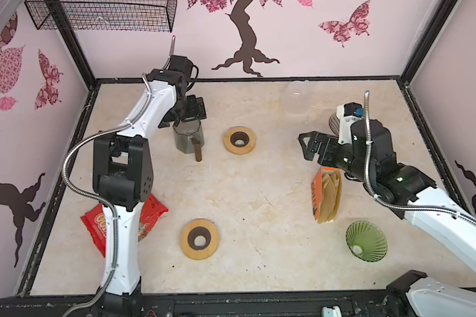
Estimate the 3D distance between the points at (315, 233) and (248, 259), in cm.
19.2
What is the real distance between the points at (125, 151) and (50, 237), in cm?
46.3
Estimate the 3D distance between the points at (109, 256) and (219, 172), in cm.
41.8
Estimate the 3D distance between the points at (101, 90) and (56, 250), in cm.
55.5
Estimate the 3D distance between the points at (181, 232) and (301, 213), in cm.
32.5
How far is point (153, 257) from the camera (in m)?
0.842
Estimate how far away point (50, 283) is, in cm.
79.5
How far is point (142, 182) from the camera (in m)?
0.585
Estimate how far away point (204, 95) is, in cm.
119.9
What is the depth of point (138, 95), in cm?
119.5
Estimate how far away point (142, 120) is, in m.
0.619
